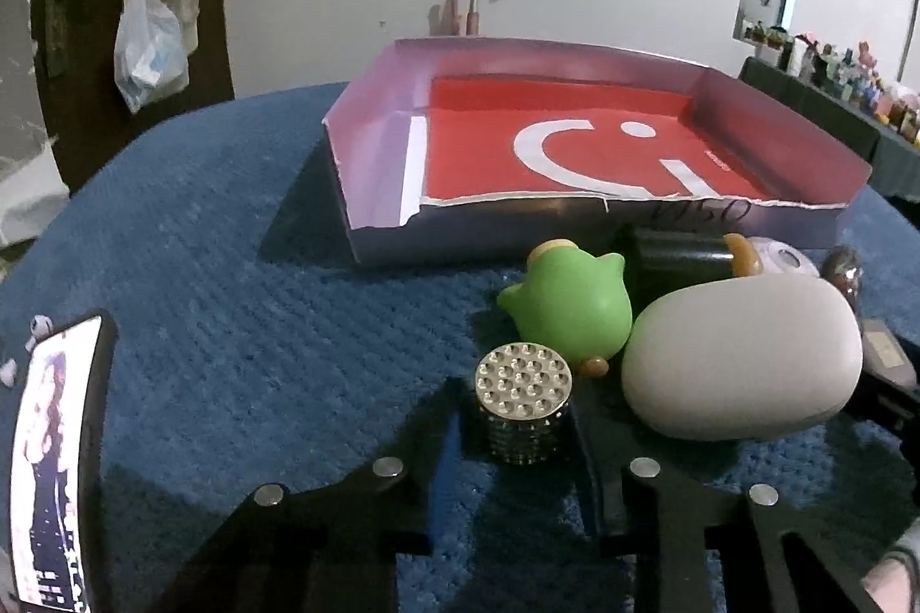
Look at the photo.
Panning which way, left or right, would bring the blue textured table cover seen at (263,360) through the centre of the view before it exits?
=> left
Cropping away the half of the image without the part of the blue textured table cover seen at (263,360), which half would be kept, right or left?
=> left
